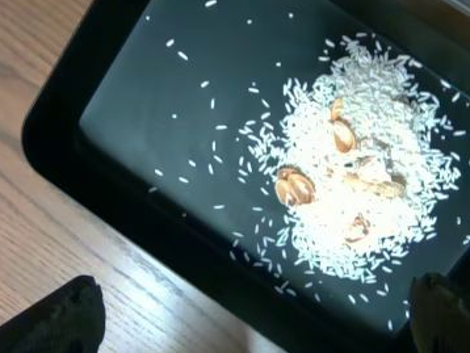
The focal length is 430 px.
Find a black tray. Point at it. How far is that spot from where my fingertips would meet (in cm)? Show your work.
Where the fingertips would meet: pixel (248, 297), depth ≈ 9.5 cm
Black tray: pixel (335, 335), depth ≈ 27.5 cm
Forward = object depth - fingertip depth = 27.5 - 9.5 = 18.0 cm
Right of the fingertips ≈ 5.5 cm
Down from the fingertips ≈ 8.8 cm
Distance = sqrt(forward^2 + right^2 + down^2) = sqrt(18.0^2 + 5.5^2 + 8.8^2) = 20.8 cm
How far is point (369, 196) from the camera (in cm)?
25.6
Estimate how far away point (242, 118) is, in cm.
26.8
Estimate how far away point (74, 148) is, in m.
0.282
